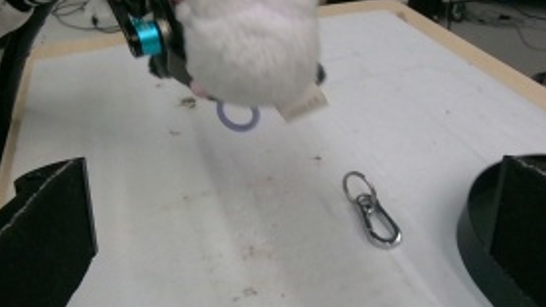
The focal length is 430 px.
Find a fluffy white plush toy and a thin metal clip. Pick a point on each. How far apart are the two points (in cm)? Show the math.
Fluffy white plush toy: at (249, 4), depth ≈ 13.7 cm
Thin metal clip: at (367, 201), depth ≈ 32.4 cm
Offset across the image ≈ 12.3 cm
Depth offset = 32.4 − 13.7 = 18.7 cm
Straight-line distance = √(offset across the image² + depth offset²) = √(12.3² + 18.7²) = 22.4 cm
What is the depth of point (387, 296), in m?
0.267
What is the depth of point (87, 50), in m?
0.566
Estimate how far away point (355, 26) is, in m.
0.602
